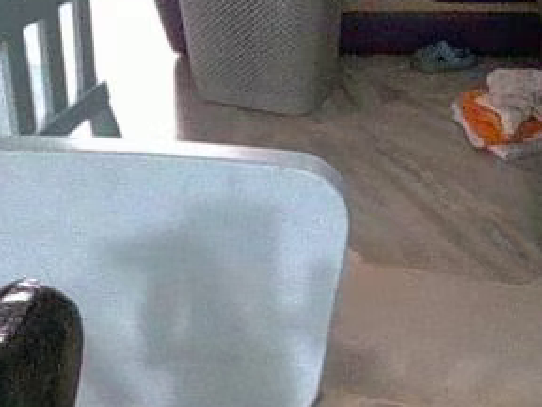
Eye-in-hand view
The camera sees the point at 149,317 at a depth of 476 millimeters.
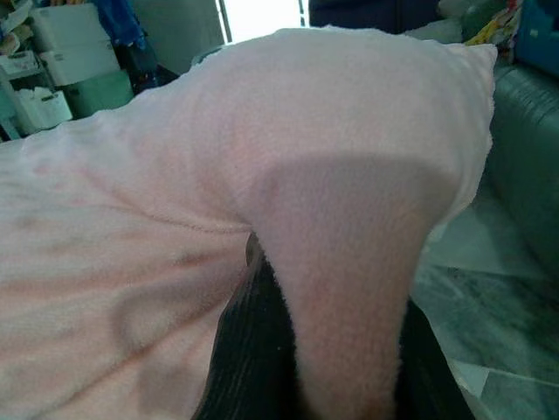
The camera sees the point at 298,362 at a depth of 58 millimeters.
